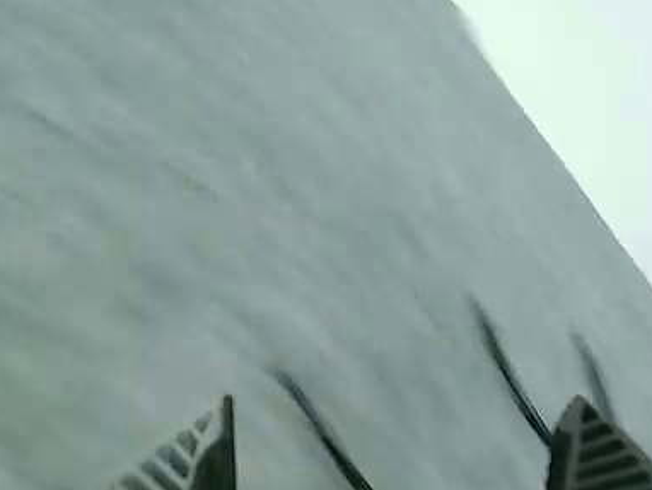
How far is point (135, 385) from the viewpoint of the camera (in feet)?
0.658

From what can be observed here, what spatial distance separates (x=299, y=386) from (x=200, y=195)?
0.226 ft

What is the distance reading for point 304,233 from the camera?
275 millimetres

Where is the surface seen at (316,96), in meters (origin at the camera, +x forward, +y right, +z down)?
(0.319, -0.004, -0.061)

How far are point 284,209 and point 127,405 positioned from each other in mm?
101

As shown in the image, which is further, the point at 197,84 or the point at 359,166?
the point at 359,166

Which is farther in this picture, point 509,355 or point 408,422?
point 509,355

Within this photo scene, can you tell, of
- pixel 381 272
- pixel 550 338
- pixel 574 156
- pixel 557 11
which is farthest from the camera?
pixel 574 156

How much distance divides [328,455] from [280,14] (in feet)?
0.621

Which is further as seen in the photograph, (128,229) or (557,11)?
(557,11)

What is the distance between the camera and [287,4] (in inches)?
13.26

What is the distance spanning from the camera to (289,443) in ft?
0.735

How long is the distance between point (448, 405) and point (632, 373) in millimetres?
153

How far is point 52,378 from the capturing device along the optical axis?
18.7cm

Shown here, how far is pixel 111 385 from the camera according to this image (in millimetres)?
196

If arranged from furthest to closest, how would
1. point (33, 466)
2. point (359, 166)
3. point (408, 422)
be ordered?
point (359, 166) > point (408, 422) > point (33, 466)

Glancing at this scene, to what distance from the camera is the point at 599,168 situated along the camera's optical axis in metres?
0.452

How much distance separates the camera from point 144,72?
0.258 metres

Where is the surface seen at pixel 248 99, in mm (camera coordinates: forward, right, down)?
(289, -29, -54)

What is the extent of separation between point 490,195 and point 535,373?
9.4cm

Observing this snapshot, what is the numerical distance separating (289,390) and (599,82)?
289 millimetres

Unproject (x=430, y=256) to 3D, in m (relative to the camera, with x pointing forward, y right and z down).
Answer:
(0.321, 0.044, 0.005)

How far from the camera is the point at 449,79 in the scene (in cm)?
40.7
